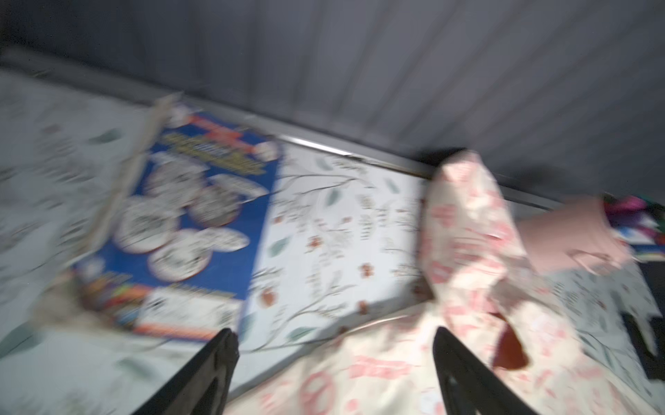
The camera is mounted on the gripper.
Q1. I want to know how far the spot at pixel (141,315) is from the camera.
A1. About 172 mm

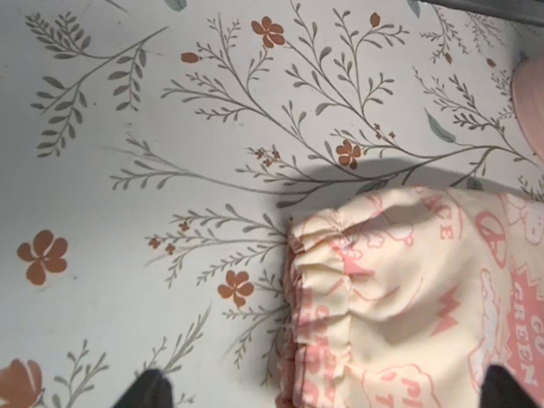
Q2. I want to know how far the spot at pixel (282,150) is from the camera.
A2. About 240 mm

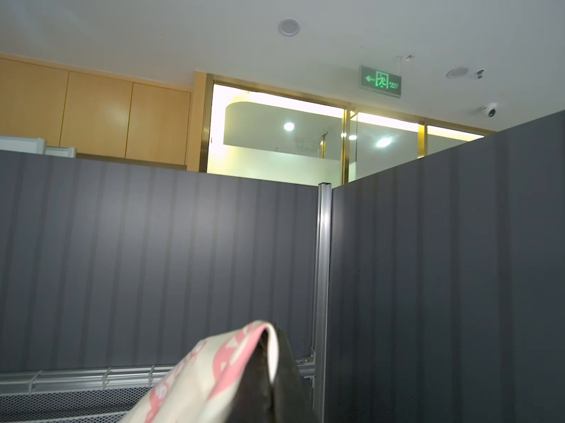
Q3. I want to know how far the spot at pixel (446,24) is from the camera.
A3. About 1161 mm

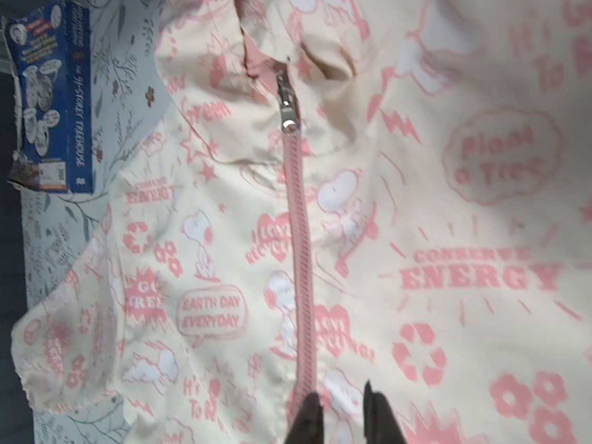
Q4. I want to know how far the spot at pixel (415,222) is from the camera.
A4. About 162 mm

